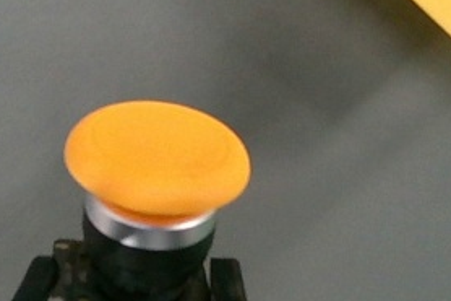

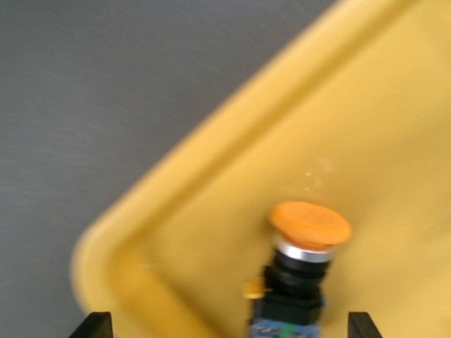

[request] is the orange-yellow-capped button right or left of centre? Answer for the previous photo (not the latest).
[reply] left
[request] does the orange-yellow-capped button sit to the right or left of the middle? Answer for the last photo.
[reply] right
